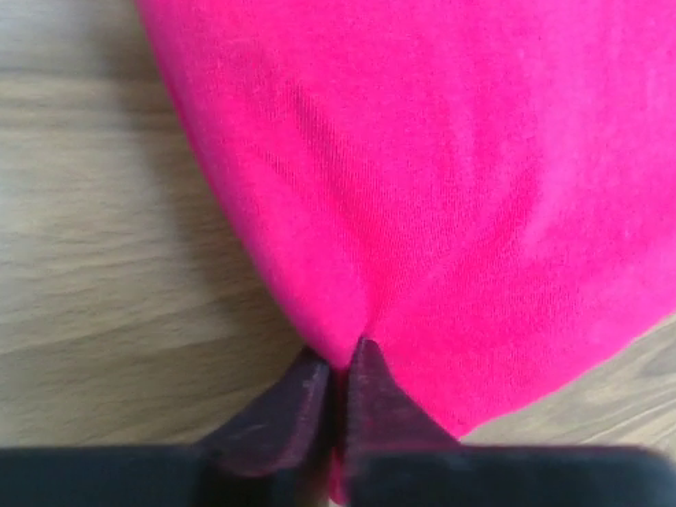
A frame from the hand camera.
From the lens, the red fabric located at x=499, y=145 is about 16 cm away.
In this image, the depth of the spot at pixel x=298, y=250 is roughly 14 cm.
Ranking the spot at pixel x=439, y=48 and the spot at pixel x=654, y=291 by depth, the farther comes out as the spot at pixel x=654, y=291.
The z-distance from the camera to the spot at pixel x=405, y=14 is 14 cm.
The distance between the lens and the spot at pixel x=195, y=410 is 14 cm.
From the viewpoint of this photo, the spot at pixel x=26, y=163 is 12 cm away.
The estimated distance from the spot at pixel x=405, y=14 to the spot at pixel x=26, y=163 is 9 cm.
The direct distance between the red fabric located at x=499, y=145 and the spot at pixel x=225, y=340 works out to 10 cm.
